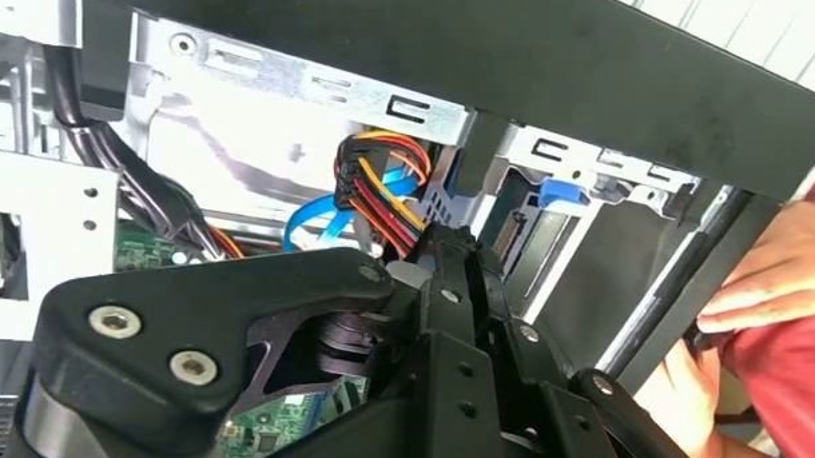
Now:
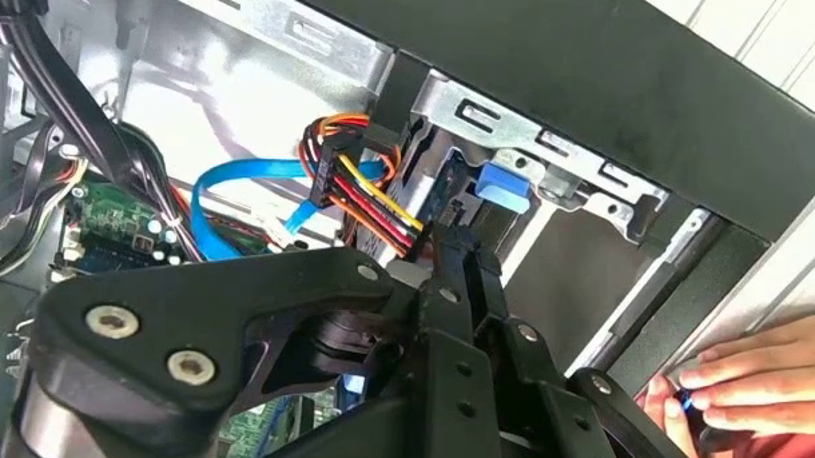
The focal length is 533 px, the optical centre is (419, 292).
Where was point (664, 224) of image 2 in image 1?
[698, 204]
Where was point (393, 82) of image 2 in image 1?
[478, 136]
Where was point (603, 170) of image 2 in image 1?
[650, 171]
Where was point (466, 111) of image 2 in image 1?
[540, 148]
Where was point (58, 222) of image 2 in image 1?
hidden
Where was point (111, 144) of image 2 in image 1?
[177, 213]
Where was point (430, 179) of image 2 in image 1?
[491, 197]
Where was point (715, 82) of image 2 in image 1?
[744, 87]
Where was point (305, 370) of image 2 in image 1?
on the gripper
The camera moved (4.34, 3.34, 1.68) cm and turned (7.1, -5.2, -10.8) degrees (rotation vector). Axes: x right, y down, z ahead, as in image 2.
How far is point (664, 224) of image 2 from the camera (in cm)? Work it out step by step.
Match in image 1: (698, 204)
Lens distortion: small
Corrected for the turn = (698, 204) rotated by (-7.1, 5.2, 10.8) degrees = (767, 328)
Shift in y = 328 - 224 = 104 px
Pixels from centre = 328 - 292 = 36 px
Depth = (focal length × move down - pixels from centre × move ahead) / shift = (533 × 3.34 - 36 × 1.68) / 104 = (1780.22 - 60.48) / 104 = 1719.74 / 104 = 16.5 cm
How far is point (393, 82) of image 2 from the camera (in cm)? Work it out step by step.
Match in image 1: (478, 136)
Lens distortion: small
Corrected for the turn = (478, 136) rotated by (-7.1, 5.2, 10.8) degrees = (547, 221)
Shift in x = 547 - 393 = 154 px
Pixels from centre = 547 - 419 = 128 px
Depth = (focal length × move right - pixels from centre × move ahead) / shift = (533 × 4.34 - 128 × 1.68) / 154 = (2313.22 - 215.04) / 154 = 2098.18 / 154 = 13.6 cm
